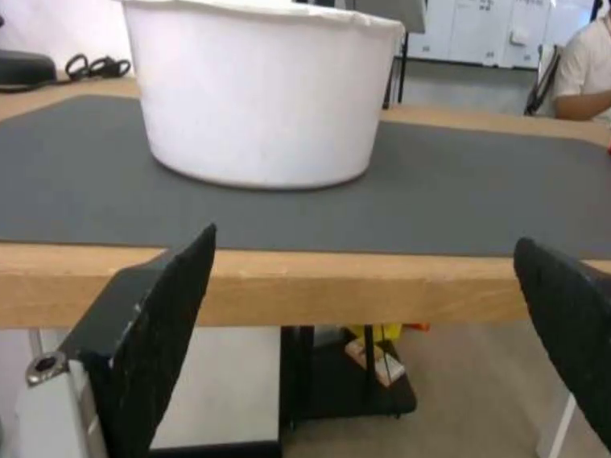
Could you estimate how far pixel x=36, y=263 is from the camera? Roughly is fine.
It's roughly 21 cm from the lens.
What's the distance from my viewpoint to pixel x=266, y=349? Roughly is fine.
Roughly 102 cm.
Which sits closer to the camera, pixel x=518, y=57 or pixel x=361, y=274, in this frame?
Pixel x=361, y=274 is closer.
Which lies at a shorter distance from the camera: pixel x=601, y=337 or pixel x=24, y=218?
That would be pixel x=601, y=337.
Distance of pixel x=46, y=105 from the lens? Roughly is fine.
Close to 48 cm.
